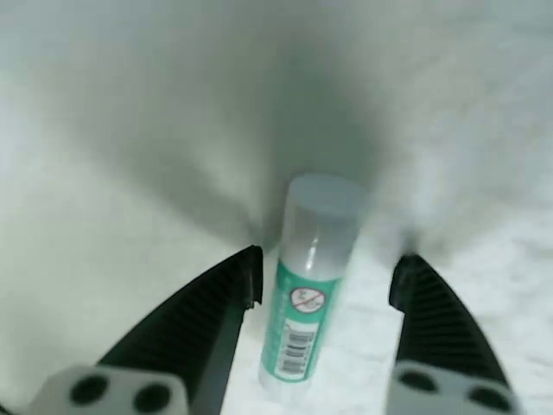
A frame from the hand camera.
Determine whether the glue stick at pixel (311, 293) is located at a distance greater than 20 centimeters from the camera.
no

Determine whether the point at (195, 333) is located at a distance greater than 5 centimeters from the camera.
yes

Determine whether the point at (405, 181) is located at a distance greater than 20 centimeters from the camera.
no

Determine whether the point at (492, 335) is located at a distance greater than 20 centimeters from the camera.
no

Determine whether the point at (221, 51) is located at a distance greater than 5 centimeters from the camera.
yes

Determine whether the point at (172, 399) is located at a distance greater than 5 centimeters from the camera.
yes

